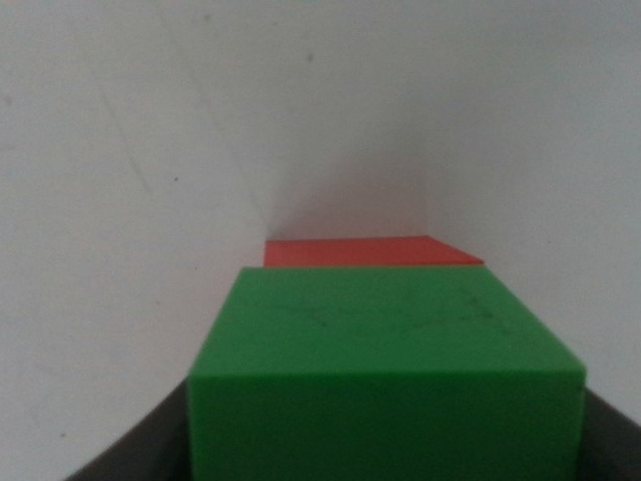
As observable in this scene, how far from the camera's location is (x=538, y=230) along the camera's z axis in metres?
0.180

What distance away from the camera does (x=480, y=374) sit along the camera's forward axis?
0.277 feet

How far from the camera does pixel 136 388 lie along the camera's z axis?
18.1 centimetres

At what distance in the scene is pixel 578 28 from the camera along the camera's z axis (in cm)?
17.4

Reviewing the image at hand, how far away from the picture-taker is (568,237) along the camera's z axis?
18.1 centimetres

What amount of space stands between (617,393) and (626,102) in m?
0.091

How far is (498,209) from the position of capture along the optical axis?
0.179 meters

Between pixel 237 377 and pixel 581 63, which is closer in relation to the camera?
pixel 237 377

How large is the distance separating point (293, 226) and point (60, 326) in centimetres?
7.2

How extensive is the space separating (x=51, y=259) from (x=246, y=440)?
0.370 ft

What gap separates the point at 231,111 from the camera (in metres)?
0.172

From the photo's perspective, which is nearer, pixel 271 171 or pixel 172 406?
pixel 172 406

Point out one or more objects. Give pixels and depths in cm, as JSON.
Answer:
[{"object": "green cube", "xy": [387, 374], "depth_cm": 8.2}, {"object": "red cube", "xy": [370, 251], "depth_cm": 17.0}]

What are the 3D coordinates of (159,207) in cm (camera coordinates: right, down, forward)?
(-4.5, -0.9, 17.5)

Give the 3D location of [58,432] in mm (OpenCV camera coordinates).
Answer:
(-76, 56, 181)

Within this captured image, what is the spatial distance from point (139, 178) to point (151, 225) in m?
0.013

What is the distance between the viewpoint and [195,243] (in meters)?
0.176
